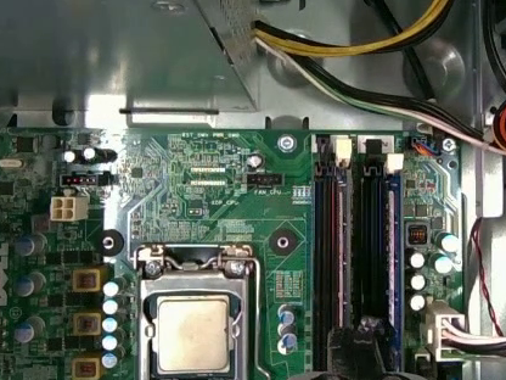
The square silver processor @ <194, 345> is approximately 3 cm in width.
